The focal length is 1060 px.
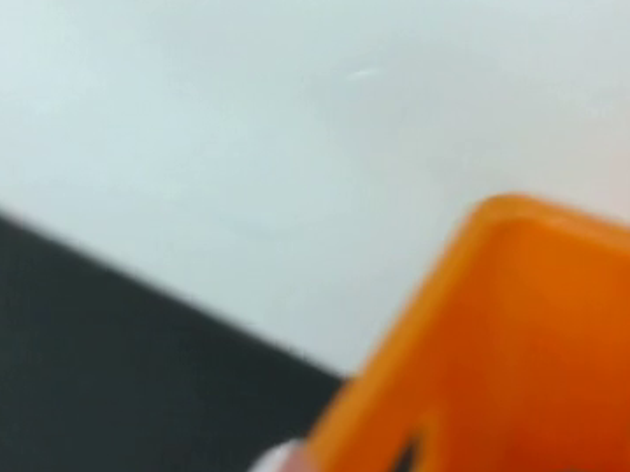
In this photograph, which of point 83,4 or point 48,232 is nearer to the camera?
point 83,4

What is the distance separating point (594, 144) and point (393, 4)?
62 millimetres

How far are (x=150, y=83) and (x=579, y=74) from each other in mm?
147

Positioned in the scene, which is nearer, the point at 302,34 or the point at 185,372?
the point at 302,34

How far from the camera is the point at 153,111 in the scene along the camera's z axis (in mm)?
354

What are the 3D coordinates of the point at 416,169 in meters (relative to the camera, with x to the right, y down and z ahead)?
(0.030, -0.019, 0.308)

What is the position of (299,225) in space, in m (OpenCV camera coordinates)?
(-0.005, -0.004, 0.355)

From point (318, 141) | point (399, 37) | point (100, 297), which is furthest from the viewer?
point (100, 297)

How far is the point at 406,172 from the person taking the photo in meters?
0.312

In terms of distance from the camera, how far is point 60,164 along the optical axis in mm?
402

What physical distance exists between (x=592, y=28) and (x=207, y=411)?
0.168 meters

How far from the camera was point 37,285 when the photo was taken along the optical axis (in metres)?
0.377

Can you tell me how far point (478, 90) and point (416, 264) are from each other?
78 mm

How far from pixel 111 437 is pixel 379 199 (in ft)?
0.362

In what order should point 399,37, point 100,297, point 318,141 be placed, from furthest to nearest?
point 100,297, point 318,141, point 399,37

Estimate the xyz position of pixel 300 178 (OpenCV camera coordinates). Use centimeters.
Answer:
(-0.4, -1.8, 33.8)

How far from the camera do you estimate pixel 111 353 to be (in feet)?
1.159

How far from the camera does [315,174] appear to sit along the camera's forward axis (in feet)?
1.094

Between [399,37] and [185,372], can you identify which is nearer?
[399,37]

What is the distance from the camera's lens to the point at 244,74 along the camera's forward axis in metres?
0.319

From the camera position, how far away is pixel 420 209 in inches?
12.58

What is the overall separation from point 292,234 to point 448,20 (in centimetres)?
11.6

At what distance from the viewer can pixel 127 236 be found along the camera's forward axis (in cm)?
40.4
